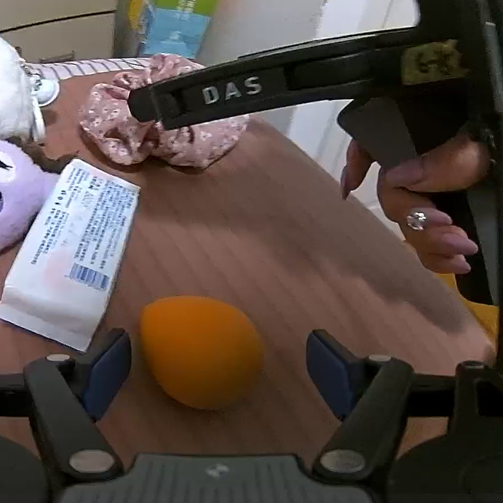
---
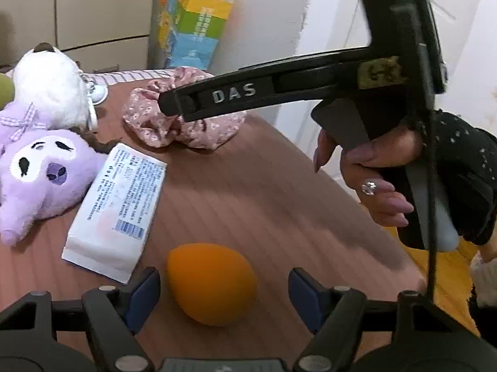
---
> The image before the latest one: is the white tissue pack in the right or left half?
left
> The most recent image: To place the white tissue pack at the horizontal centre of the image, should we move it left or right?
right
